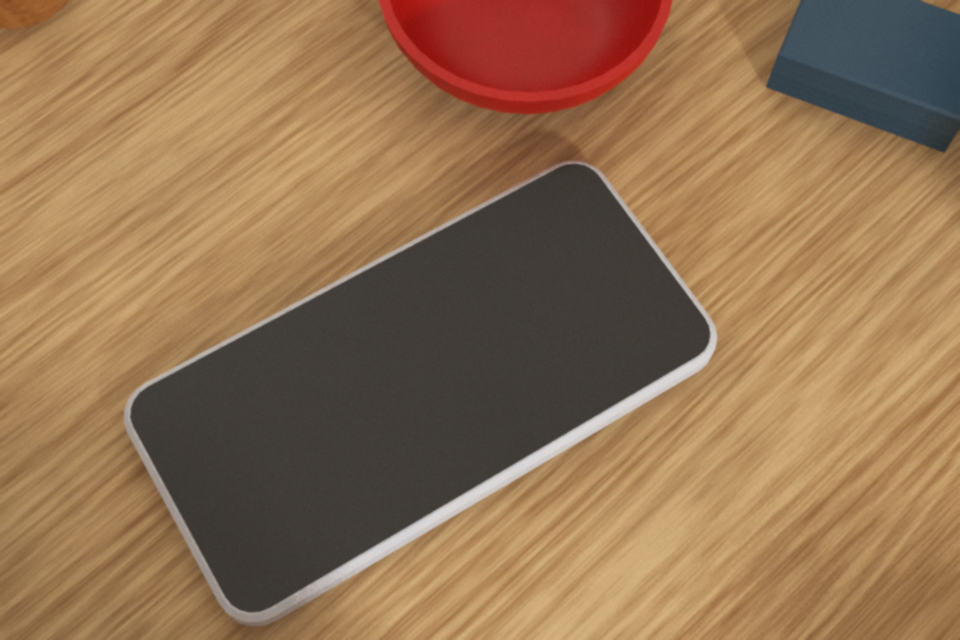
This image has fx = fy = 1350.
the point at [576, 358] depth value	35.6cm
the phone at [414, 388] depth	35.2cm
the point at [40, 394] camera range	35.8cm
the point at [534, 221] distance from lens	37.3cm
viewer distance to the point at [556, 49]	40.1cm
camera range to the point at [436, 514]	33.9cm
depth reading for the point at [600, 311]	36.2cm
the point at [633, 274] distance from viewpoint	36.6cm
